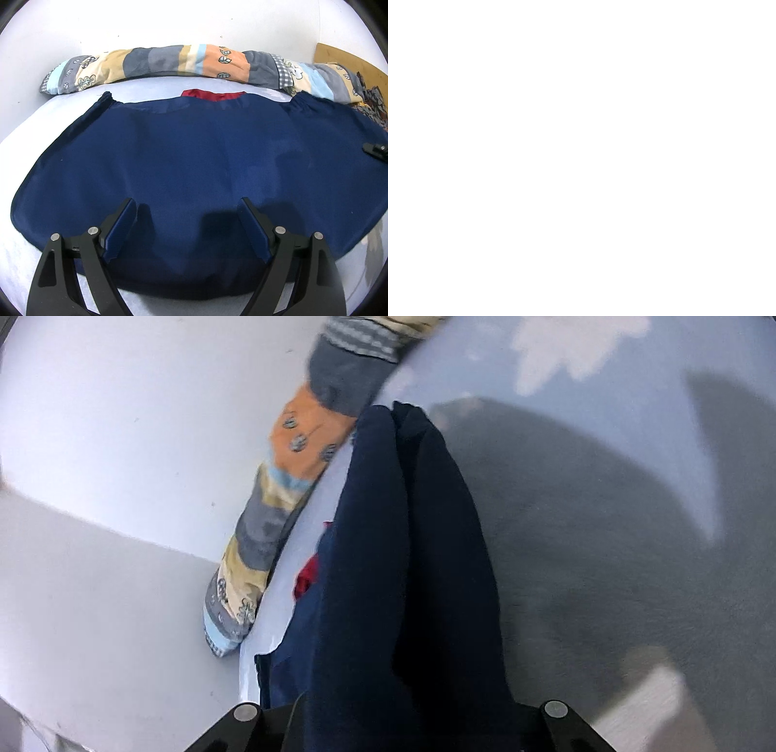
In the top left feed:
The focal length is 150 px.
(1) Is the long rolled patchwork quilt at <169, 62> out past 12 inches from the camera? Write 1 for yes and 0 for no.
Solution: 1
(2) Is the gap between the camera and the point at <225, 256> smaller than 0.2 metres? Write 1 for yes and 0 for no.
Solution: 1
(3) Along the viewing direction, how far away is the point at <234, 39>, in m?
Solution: 0.75
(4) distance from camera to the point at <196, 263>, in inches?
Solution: 4
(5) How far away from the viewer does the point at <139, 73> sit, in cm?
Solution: 49
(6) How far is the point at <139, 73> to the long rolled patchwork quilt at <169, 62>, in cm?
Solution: 13
